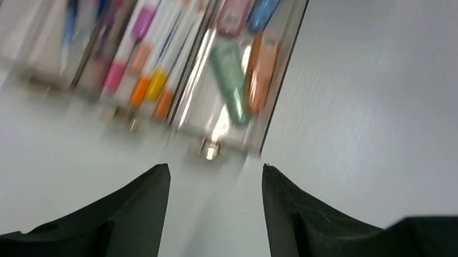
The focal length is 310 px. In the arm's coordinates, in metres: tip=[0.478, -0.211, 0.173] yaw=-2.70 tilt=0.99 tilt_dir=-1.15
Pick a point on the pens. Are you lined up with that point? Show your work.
Pens: at (143, 25)
Going straight down, the gripper lands at: (213, 172)
Error right in the picture ≈ -0.068 m
Error up in the picture ≈ 0.142 m
Picture right, in the arm's axes = (cos(yaw), sin(yaw)) = (cos(-2.70), sin(-2.70)) = (-0.904, -0.427)
Picture up, in the arm's axes = (-sin(yaw), cos(yaw)) = (0.427, -0.904)
Move = error right × picture right + error up × picture up = -0.068 × (-0.904, -0.427) + 0.142 × (0.427, -0.904) = (0.122, -0.099) m
Target = tip + move = (0.478, -0.211) + (0.122, -0.099) = (0.600, -0.310) m
Distance to move = √(0.122² + (-0.099)²) = 0.157 m
Lined up (within 0.02 m)? 0.157 ≥ 0.02, so no
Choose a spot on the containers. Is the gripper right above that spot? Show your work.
Containers: at (290, 48)
Going straight down, the gripper lands at: (213, 172)
Error right in the picture ≈ 0.082 m
Error up in the picture ≈ 0.131 m
Picture right, in the arm's axes = (cos(yaw), sin(yaw)) = (cos(-2.70), sin(-2.70)) = (-0.904, -0.427)
Picture up, in the arm's axes = (-sin(yaw), cos(yaw)) = (0.427, -0.904)
Move = error right × picture right + error up × picture up = 0.082 × (-0.904, -0.427) + 0.131 × (0.427, -0.904) = (-0.018, -0.153) m
Target = tip + move = (0.478, -0.211) + (-0.018, -0.153) = (0.460, -0.364) m
Distance to move = √((-0.018)² + (-0.153)²) = 0.154 m
Lined up (within 0.02 m)? 0.154 ≥ 0.02, so no
